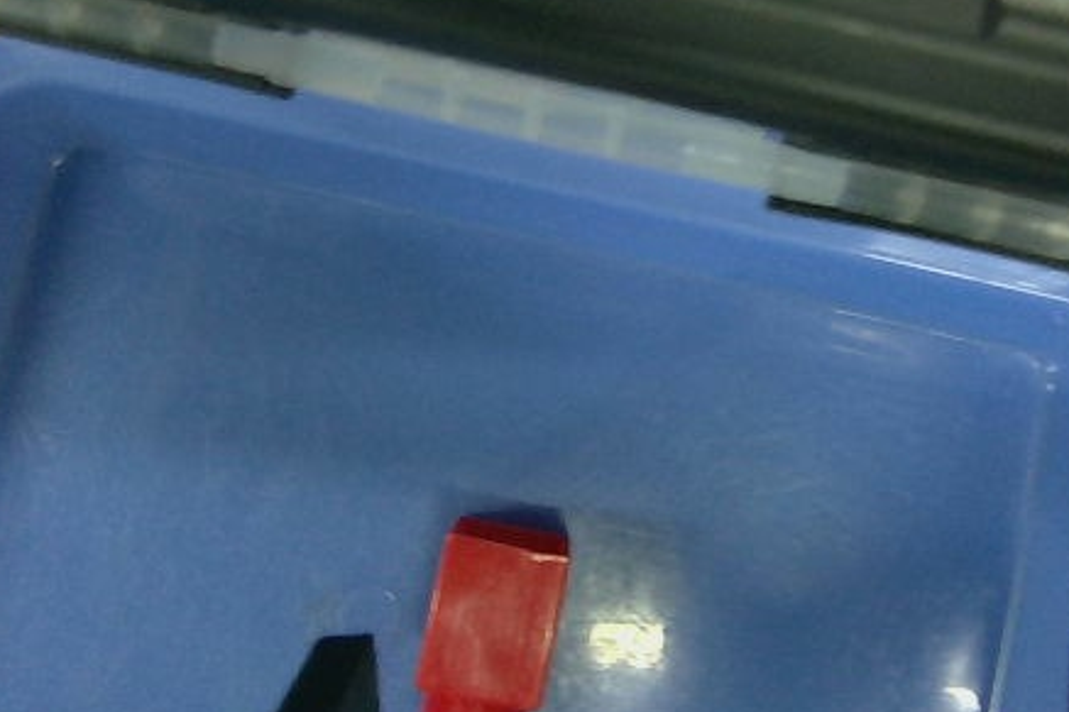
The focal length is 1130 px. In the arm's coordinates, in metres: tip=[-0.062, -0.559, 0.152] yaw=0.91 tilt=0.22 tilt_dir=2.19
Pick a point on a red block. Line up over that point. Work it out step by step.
Red block: at (502, 578)
Where the gripper would land: (655, 508)
Offset right in the picture: about -0.040 m
Offset up in the picture: about -0.012 m
Picture right, in the arm's axes = (cos(yaw), sin(yaw)) = (cos(0.91), sin(0.91)) = (0.614, 0.790)
Picture up, in the arm's axes = (-sin(yaw), cos(yaw)) = (-0.790, 0.614)
Move = offset right * picture right + offset up * picture up = -0.040 * (0.614, 0.790) + (-0.012) * (-0.790, 0.614) = (-0.015, -0.039) m
New position = tip + move = (-0.062, -0.559) + (-0.015, -0.039) = (-0.077, -0.598) m
Length of the move = sqrt((-0.015)^2 + (-0.039)^2) = 0.042 m
Lined up before the move (within 0.02 m)? 0.042 >= 0.02, so no
